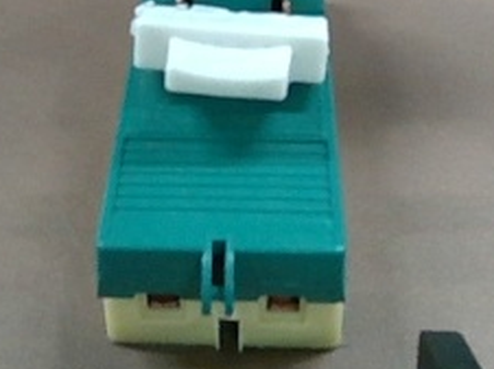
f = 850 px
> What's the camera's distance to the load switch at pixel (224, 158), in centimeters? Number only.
16.1
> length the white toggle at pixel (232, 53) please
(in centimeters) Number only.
3.8
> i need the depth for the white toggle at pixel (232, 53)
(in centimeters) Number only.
16.5
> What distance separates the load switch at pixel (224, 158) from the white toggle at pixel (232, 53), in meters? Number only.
0.020
